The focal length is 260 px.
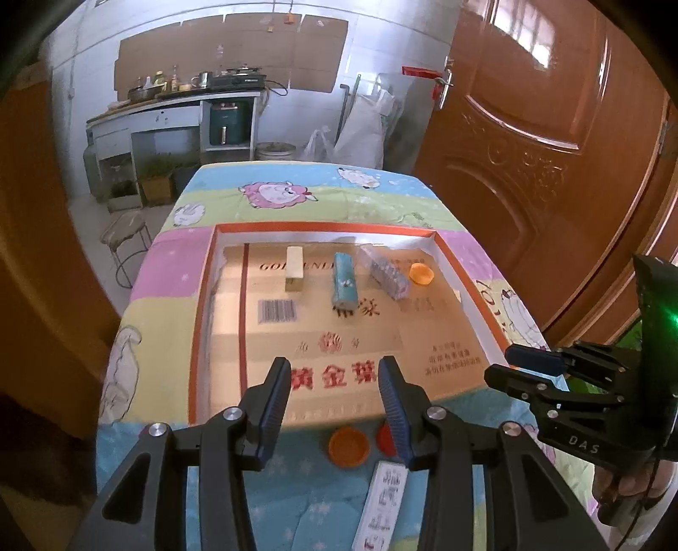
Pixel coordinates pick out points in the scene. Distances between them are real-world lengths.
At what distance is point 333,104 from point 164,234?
1874mm

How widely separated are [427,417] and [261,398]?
0.193ft

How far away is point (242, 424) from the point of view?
0.074 metres

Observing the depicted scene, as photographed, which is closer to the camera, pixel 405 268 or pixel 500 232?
pixel 405 268

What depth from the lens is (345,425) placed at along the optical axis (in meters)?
0.186

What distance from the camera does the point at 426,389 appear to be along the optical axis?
21.9 cm

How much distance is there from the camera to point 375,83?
1.515 meters

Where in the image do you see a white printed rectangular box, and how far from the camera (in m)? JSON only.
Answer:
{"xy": [381, 503], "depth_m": 0.140}

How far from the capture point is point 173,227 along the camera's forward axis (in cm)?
31.1

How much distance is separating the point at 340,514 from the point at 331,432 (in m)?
0.068

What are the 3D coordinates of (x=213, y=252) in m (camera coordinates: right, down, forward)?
(-0.137, -0.049, 0.263)

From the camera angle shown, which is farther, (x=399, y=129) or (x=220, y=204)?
(x=399, y=129)

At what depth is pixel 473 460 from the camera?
0.064 metres

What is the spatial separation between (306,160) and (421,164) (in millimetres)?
554

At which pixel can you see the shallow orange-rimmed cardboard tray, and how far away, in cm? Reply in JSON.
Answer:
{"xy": [203, 305], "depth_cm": 21.4}

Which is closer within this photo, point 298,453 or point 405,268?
point 298,453

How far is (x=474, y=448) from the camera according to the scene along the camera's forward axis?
6.3cm

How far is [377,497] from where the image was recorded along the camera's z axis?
0.144 m

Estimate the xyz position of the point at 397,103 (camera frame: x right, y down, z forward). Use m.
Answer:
(0.354, -1.134, 1.195)

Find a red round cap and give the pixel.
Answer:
(386, 432)
